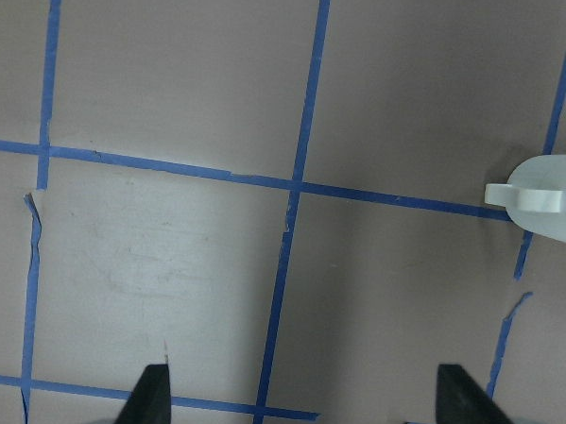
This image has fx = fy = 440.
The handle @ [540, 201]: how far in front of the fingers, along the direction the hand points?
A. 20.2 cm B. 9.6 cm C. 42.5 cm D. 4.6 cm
A

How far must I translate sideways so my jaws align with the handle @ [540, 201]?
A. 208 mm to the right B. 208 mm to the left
A

